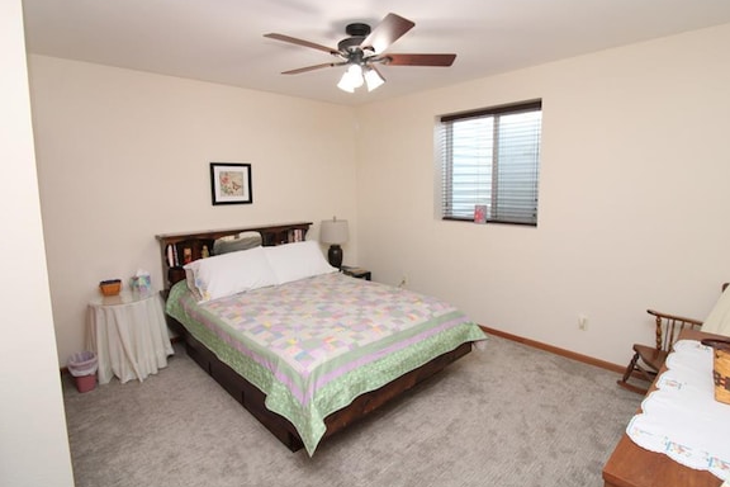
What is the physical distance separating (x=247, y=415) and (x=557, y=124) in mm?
3250

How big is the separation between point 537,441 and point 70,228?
142 inches

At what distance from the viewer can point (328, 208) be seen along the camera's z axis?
15.5ft

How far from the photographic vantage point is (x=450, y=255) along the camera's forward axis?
4.12 metres

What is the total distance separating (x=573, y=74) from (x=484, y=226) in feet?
4.83

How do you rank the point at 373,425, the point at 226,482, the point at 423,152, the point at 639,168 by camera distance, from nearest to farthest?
the point at 226,482
the point at 373,425
the point at 639,168
the point at 423,152

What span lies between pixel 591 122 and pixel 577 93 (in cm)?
26

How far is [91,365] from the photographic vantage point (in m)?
2.76

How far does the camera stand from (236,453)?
2.15 meters

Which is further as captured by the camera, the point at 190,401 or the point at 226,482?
the point at 190,401

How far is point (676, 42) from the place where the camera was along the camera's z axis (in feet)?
8.54

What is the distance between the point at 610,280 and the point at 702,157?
1036mm

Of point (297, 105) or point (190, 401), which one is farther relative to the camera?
point (297, 105)

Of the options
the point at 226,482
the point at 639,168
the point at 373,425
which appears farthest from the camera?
the point at 639,168

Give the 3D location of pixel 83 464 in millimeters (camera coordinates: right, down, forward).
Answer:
(-1527, 1195, 2034)

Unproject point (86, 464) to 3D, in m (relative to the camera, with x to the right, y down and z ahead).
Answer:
(-1.51, 1.19, 2.03)

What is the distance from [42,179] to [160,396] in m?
1.85

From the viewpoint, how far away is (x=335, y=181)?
4.75 metres

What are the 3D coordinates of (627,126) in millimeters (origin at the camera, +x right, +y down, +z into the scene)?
(1935, -867, 2862)

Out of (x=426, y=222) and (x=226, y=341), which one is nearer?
(x=226, y=341)

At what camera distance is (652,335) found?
2946mm

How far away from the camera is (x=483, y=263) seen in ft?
12.7

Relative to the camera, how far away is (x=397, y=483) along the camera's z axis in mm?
1956
